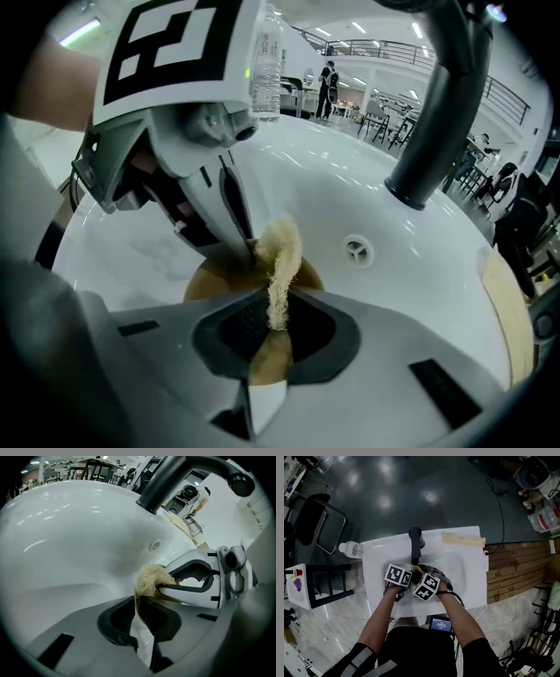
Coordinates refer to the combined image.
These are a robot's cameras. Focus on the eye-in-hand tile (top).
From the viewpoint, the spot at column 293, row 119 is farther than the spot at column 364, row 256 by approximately 5.2 inches.
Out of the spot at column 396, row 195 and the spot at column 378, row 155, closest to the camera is the spot at column 396, row 195.
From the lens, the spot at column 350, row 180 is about 4.2 inches away.
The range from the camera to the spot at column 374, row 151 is 5.1 inches.
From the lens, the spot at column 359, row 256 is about 3.4 inches away.
